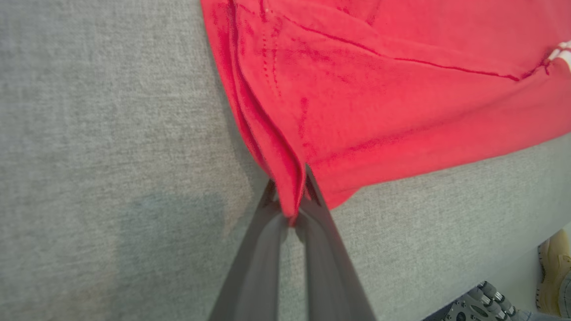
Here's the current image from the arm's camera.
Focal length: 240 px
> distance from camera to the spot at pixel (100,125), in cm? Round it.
9cm
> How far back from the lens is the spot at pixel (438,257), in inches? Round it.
6in
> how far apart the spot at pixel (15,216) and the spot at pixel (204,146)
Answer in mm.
68mm
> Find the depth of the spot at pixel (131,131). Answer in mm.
91mm
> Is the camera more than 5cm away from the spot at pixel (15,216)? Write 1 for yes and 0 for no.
1
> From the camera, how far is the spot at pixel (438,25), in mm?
155mm
